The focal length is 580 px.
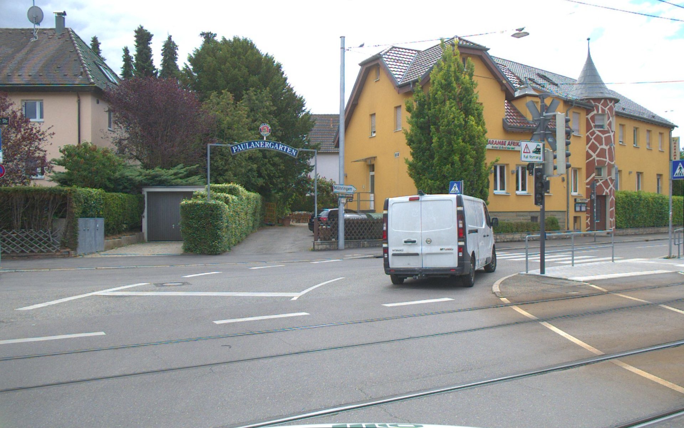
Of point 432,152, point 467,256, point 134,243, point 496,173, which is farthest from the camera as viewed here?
point 496,173

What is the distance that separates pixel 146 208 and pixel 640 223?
104ft

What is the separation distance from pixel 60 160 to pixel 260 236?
10.5m

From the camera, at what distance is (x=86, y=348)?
22.3ft

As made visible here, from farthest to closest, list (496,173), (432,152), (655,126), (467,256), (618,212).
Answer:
(655,126), (618,212), (496,173), (432,152), (467,256)

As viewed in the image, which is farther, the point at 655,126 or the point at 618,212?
the point at 655,126

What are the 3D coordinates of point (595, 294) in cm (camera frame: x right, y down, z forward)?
(476, 154, 1105)

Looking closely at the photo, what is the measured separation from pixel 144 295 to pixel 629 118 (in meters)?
41.6

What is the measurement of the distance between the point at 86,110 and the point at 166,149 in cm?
524

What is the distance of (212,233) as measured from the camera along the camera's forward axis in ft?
71.1

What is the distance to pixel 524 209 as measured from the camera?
32.7 m

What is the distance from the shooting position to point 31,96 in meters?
30.2

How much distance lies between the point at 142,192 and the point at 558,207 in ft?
75.5

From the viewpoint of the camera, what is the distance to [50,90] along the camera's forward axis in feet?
97.7

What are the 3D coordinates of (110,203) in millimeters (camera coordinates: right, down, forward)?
(-9421, -274, 22880)

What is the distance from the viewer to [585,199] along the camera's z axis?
3544 cm

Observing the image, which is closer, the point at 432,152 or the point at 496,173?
the point at 432,152

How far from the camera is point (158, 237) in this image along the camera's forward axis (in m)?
26.5

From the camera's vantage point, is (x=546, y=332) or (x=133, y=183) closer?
(x=546, y=332)

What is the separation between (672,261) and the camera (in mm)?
17693

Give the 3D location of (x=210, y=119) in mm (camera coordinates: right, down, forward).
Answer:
(-7524, -4733, 31522)

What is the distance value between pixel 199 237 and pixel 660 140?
1632 inches

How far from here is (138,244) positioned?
24593 mm
